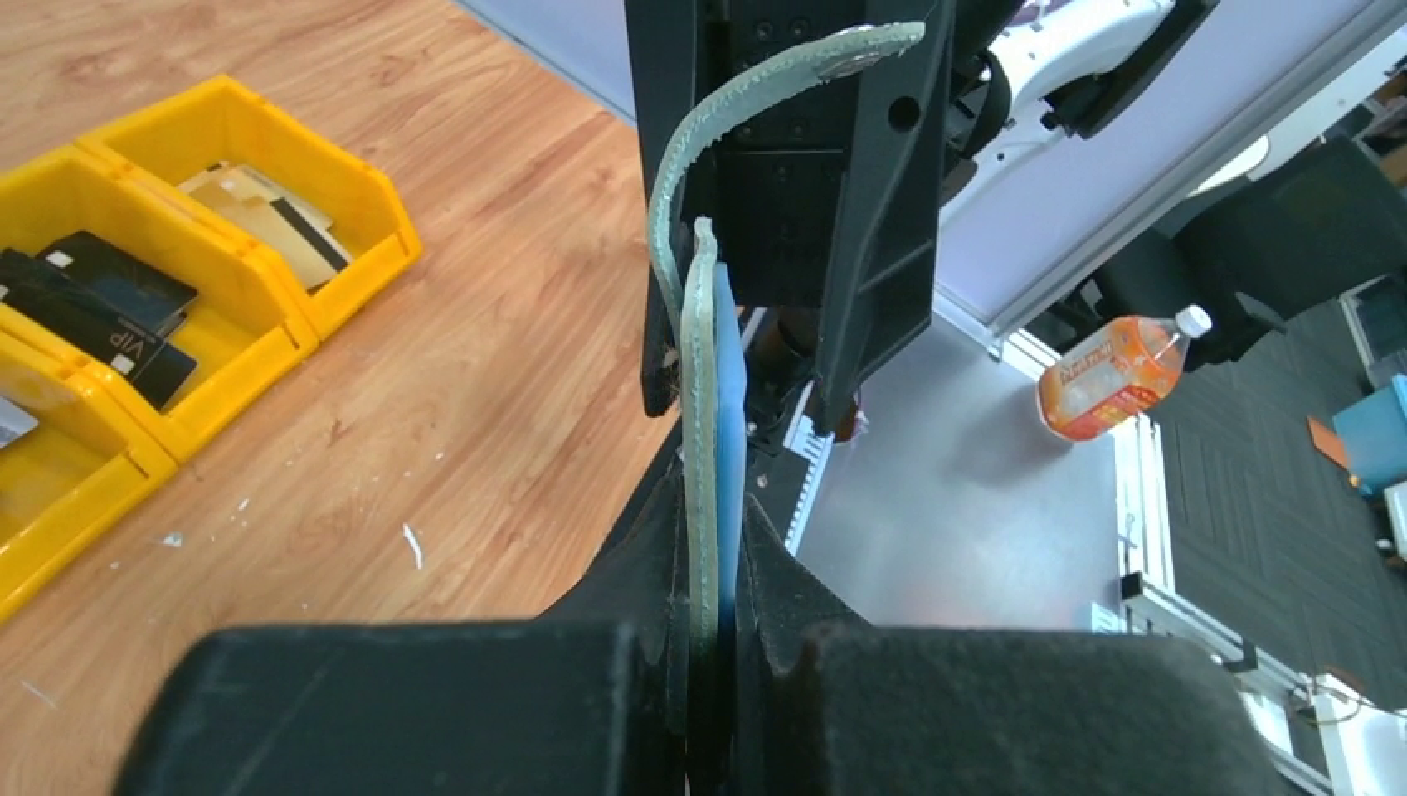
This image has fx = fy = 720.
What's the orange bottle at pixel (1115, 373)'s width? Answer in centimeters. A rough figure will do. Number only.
10
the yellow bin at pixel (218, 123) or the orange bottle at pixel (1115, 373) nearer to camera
yellow bin
